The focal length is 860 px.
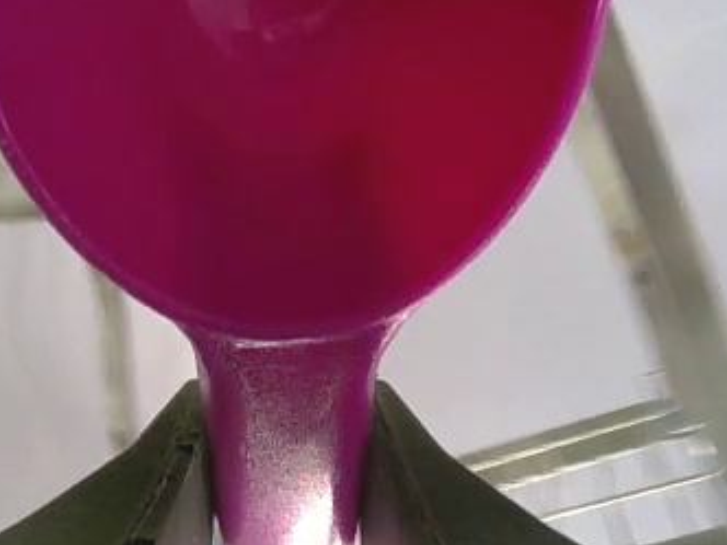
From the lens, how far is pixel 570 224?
26.83 inches

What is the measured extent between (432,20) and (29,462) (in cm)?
67.5

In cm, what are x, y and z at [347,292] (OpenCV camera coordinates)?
(-0.2, 0.2, 9.3)

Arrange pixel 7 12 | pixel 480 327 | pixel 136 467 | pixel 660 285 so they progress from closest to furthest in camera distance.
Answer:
pixel 7 12
pixel 136 467
pixel 660 285
pixel 480 327

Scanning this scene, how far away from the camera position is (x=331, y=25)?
83 mm

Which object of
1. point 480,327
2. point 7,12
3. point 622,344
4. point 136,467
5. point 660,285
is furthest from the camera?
point 480,327

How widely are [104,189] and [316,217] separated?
0.02m

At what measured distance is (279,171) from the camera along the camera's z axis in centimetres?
8.8

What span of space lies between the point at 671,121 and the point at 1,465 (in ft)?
1.86

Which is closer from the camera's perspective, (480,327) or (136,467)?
(136,467)

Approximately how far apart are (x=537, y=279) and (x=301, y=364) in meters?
0.62

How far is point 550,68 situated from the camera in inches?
3.35

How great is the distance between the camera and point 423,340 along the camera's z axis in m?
0.76

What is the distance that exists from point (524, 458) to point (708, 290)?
306 millimetres

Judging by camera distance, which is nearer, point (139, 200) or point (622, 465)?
point (139, 200)

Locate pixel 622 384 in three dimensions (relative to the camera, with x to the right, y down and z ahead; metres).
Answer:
(0.200, 0.087, 0.681)

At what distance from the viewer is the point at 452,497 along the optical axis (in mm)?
91

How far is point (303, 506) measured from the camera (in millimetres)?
119

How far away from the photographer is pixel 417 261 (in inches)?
3.67

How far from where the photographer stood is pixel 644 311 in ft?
1.92

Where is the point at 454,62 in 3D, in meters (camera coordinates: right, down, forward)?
(0.009, -0.020, 0.085)

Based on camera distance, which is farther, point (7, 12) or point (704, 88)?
point (704, 88)
